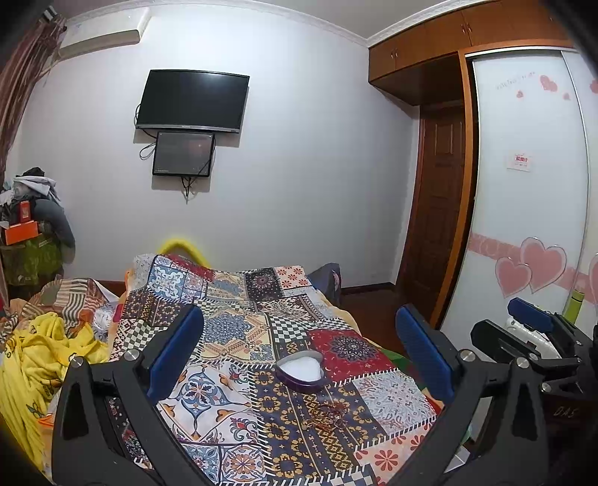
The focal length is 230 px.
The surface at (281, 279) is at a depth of 96 cm.
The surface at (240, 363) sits 42 cm from the camera.
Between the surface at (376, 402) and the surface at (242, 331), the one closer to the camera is the surface at (376, 402).
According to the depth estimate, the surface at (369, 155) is 185 cm from the camera.
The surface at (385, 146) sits 190 cm from the camera.
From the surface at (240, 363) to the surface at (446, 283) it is 118 cm.
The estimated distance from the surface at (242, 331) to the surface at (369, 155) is 181 cm.
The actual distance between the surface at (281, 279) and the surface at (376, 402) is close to 70 cm.
